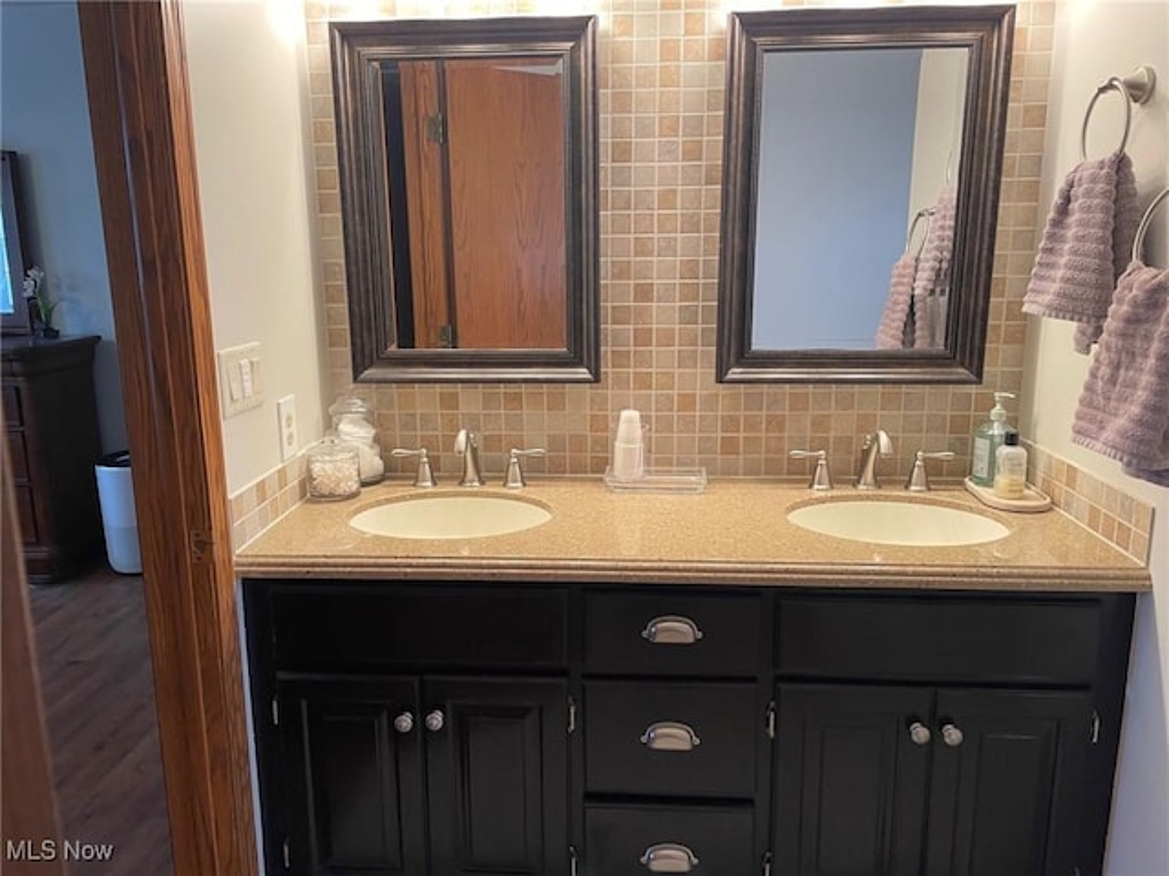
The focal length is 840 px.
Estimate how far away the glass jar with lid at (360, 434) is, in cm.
198.7
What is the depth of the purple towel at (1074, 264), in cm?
142.3
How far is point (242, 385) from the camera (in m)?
1.546
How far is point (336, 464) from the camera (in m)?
1.864
